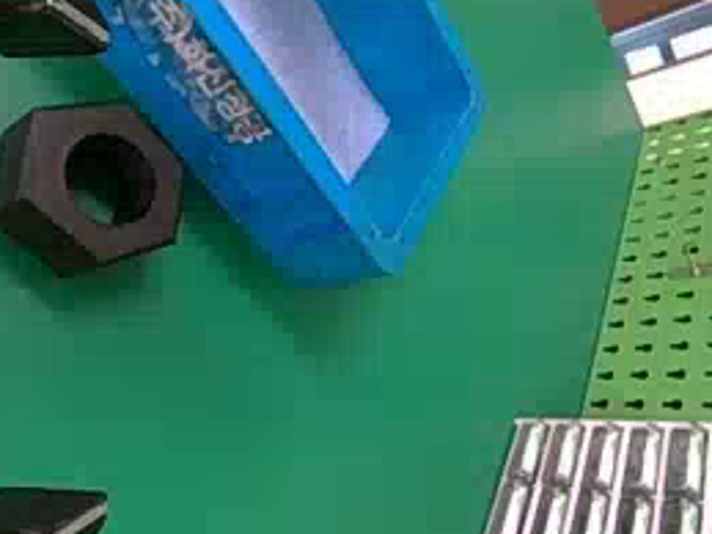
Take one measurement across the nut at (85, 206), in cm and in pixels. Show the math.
Real size ≈ 8.6 cm
Edge pixels: (85, 108), (85, 271)
Apparent size = 271 − 108 = 163 px
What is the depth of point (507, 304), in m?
0.742
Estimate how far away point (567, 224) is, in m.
0.916
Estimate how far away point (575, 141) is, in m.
0.984
